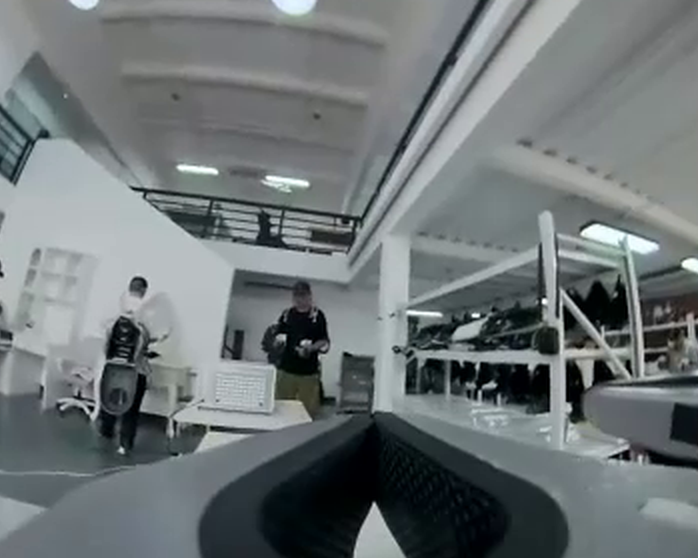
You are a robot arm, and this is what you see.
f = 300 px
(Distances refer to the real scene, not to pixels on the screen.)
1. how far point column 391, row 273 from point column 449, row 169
About 140.7 centimetres, straight-line.
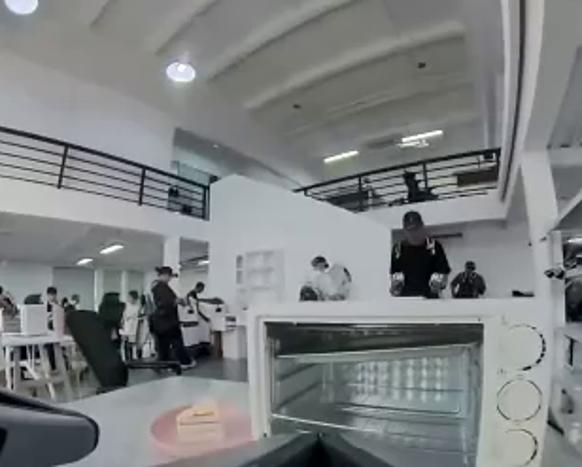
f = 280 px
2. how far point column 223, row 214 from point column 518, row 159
About 482.4 centimetres, straight-line.
